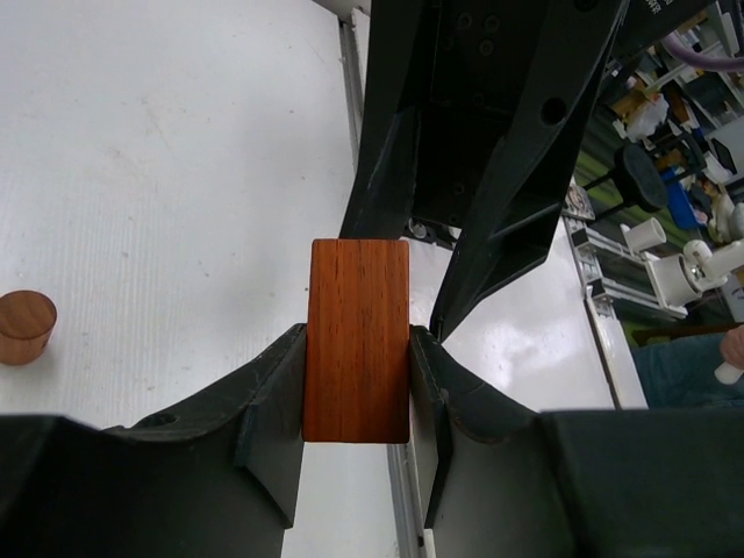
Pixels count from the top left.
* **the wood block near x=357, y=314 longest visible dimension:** 0.058 metres
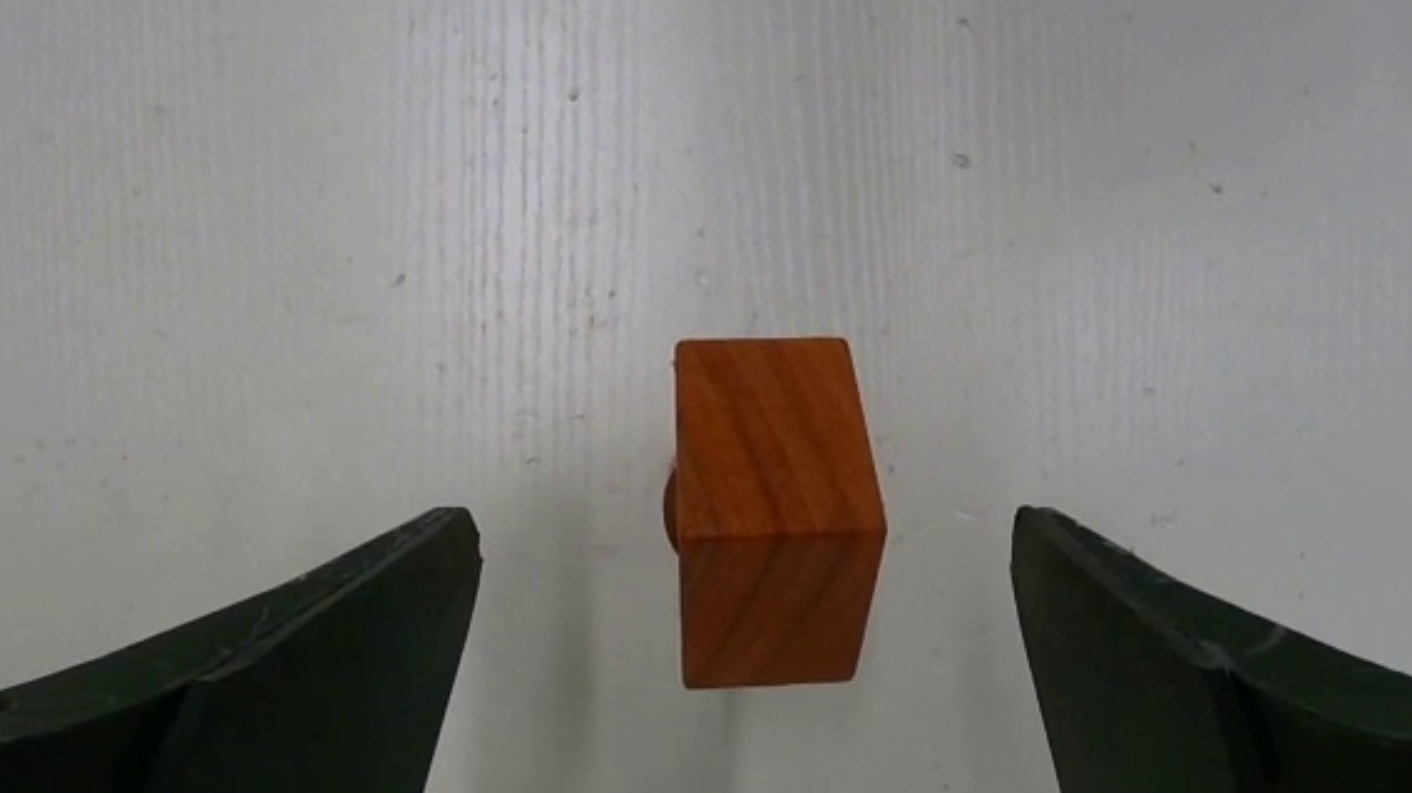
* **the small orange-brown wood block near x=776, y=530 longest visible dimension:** 0.056 metres
